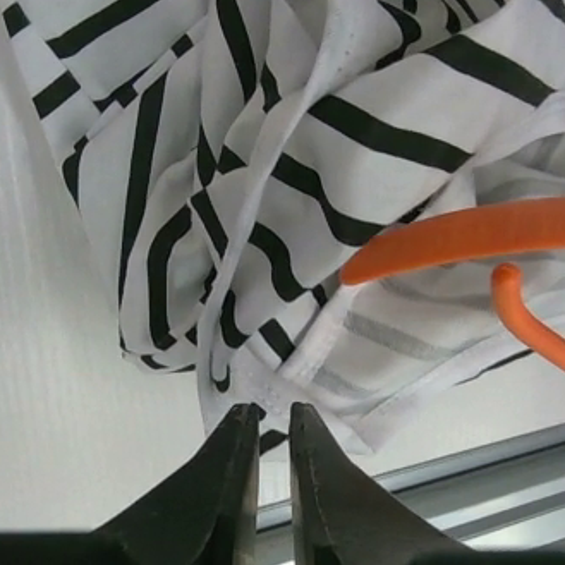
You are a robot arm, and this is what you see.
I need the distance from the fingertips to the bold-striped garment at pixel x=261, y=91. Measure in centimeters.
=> 7
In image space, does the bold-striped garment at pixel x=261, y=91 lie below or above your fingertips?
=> above
